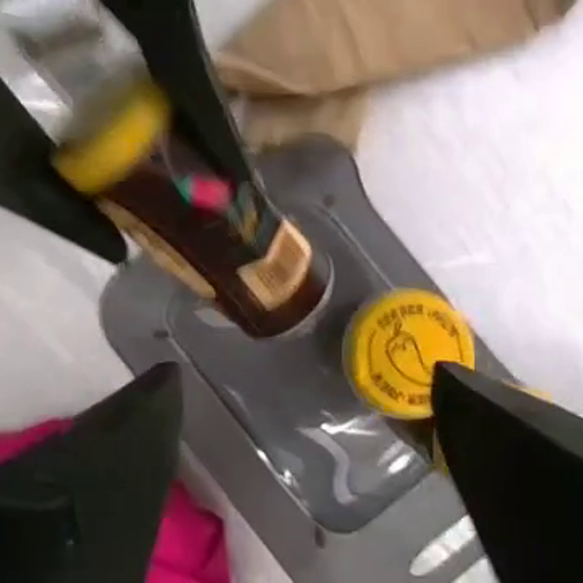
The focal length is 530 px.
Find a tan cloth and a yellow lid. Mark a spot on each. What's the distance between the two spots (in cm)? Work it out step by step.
Tan cloth: at (321, 47), depth ≈ 30.2 cm
Yellow lid: at (410, 332), depth ≈ 19.4 cm
Difference across the image ≈ 15.7 cm
Depth difference = 30.2 - 19.4 = 10.8 cm
Total distance = √(difference across the image² + depth difference²) = √(15.7² + 10.8²) = 19.1 cm
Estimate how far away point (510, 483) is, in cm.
7.8
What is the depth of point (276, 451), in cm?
30.8
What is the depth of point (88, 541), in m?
0.062
